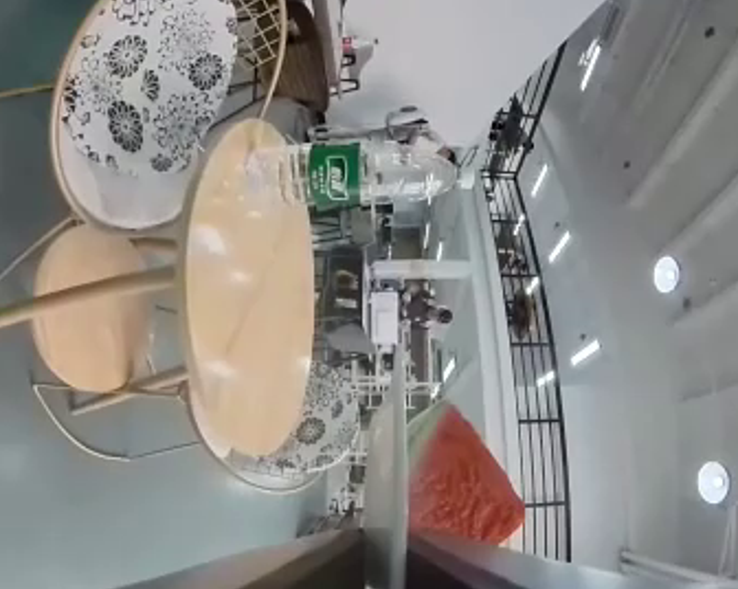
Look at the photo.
Query: Find the depth of point (352, 174).
(1) 1.5 ft
(2) 2.2 ft
Result: 1
Query: Which of these two is further from the camera: point (143, 304), point (433, 212)?
(1) point (143, 304)
(2) point (433, 212)
Result: 2
Query: From the camera's point of view, is point (611, 343) more than 9 ft away?
(1) No
(2) Yes
Result: 2
Query: Say which is nearer to the lens: point (227, 271) or point (405, 95).
(1) point (227, 271)
(2) point (405, 95)
Result: 1
Query: Report the depth value at point (594, 313).
(1) 16.3 ft
(2) 9.5 ft
Result: 1
Query: Measure the straight-line distance from point (352, 174) to point (611, 343).
(1) 26.9 ft
(2) 18.8 ft
(3) 38.5 ft
Result: 2
Query: How far is point (433, 212) away from point (143, 304)?
(1) 21.2 ft
(2) 95.4 ft
(3) 44.9 ft
(4) 10.0 ft
Result: 1
